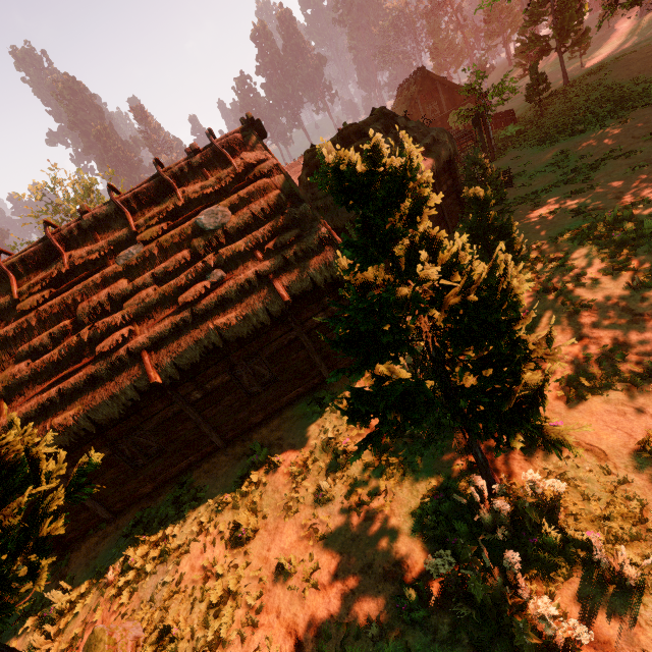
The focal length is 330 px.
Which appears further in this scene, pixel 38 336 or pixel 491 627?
pixel 38 336

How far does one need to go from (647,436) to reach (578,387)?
59.7 inches

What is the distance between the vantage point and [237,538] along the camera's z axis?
7414 mm

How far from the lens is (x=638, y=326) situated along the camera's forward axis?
7332 millimetres

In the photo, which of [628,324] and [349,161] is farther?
[628,324]

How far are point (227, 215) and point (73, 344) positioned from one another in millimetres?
5605

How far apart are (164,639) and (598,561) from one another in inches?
288

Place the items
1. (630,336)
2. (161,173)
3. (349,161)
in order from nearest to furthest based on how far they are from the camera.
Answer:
(349,161) < (630,336) < (161,173)

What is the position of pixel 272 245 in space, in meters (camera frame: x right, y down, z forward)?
(-1.51, -2.29, 9.22)

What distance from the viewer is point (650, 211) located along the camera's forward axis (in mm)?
10477

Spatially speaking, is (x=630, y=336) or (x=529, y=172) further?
(x=529, y=172)

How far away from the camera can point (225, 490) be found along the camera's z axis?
29.1 ft

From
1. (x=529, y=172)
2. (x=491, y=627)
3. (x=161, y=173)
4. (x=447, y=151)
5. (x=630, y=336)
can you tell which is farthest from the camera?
(x=529, y=172)

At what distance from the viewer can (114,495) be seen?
32.6ft

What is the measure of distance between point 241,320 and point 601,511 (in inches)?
320

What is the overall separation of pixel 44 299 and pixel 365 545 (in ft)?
36.2

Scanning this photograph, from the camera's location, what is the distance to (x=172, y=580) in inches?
279

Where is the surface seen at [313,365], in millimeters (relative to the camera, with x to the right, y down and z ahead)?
(-406, 1251, 10398)

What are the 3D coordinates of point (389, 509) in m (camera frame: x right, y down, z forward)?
(1.28, 3.71, 6.57)

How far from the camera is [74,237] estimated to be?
10.4 m

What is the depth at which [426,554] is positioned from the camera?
221 inches

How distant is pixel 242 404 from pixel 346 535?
504cm

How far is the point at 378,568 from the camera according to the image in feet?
18.8
